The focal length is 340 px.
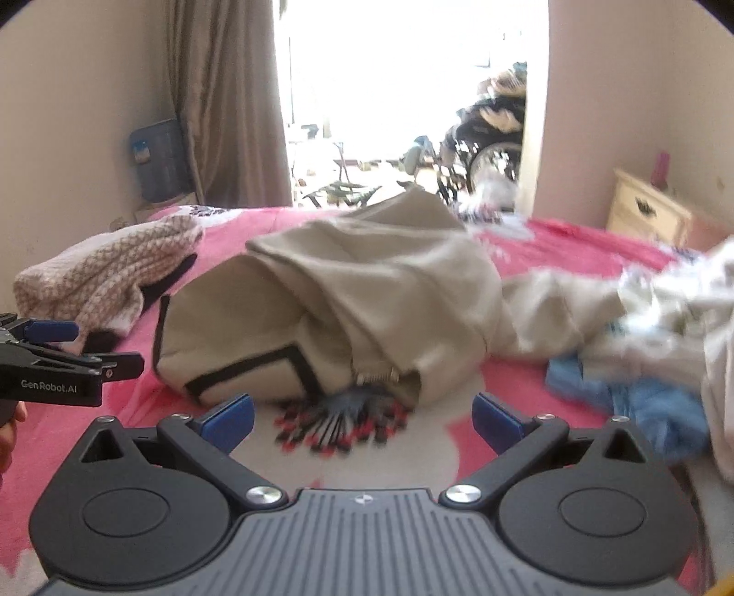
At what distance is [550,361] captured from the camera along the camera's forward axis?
0.318m

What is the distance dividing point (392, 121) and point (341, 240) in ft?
9.380

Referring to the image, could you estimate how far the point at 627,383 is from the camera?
10.50 inches

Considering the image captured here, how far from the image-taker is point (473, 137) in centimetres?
172.3

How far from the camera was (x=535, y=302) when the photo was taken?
1.183 ft

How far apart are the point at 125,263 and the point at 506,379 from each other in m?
0.486

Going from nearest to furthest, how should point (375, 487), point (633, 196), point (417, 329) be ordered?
point (375, 487) < point (417, 329) < point (633, 196)

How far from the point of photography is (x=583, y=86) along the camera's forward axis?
103.8 centimetres

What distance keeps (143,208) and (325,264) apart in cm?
151.1

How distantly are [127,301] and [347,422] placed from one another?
1.112ft

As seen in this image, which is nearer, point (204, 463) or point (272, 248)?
point (204, 463)

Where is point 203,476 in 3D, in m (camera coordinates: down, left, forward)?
(0.035, 0.036, 0.064)

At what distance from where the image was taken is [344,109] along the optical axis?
264.2cm

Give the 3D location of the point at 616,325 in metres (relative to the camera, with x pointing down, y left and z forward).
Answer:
(0.011, -0.285, 0.314)

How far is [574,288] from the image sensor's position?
1.180 feet

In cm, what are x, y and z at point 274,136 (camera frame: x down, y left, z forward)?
(-82.2, 42.2, 137.0)

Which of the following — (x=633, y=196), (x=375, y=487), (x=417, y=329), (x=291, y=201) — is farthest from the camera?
(x=291, y=201)

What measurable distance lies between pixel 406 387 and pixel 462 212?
471 millimetres

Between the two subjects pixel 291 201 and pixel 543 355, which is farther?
pixel 291 201

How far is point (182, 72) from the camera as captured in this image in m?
1.108

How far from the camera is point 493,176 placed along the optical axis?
1.654 m

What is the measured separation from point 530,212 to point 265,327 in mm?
1572

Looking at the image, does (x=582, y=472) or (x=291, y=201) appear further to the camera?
(x=291, y=201)
